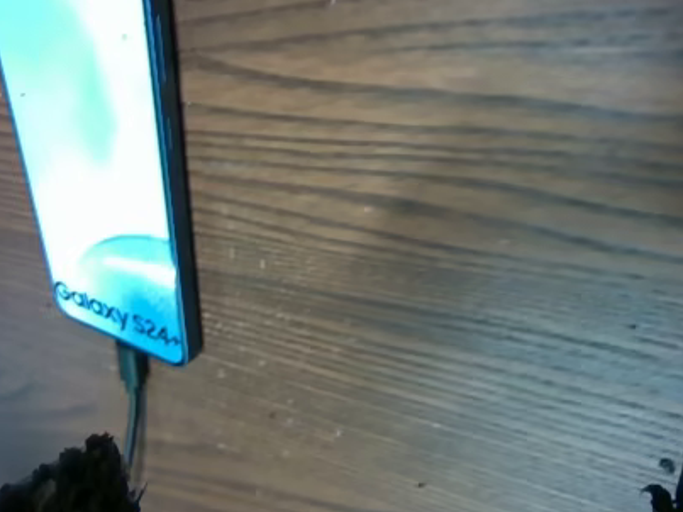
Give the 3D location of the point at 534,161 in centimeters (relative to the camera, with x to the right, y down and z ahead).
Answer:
(4.8, -2.3, 13.2)

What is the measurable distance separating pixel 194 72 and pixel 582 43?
114 mm

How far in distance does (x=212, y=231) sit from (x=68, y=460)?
121mm

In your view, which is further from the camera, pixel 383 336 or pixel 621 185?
pixel 383 336

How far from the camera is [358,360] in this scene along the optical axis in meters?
0.187

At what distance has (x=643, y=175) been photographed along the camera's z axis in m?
0.120

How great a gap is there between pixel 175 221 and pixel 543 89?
0.417 ft

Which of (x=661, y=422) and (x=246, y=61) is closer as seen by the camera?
(x=661, y=422)

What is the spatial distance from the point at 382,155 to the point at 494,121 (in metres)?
0.033

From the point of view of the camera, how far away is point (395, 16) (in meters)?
0.137

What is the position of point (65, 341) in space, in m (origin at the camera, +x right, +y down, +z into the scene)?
(-0.129, 0.041, 0.278)

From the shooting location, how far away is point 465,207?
146 millimetres

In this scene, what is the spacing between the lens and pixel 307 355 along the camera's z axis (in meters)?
0.198

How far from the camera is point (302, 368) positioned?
202 mm

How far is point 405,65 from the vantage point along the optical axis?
0.459ft

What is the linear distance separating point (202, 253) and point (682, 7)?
0.163 metres

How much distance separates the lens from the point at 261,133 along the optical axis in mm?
171

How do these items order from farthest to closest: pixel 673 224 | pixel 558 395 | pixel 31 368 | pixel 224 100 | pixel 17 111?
pixel 31 368, pixel 17 111, pixel 224 100, pixel 558 395, pixel 673 224

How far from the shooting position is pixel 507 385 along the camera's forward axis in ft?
0.525

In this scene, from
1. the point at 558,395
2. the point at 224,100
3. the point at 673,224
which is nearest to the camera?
the point at 673,224

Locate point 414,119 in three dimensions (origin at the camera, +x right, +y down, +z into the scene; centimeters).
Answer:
(2.0, -3.6, 14.4)

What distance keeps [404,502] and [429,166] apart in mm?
129

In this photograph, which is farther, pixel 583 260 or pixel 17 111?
pixel 17 111
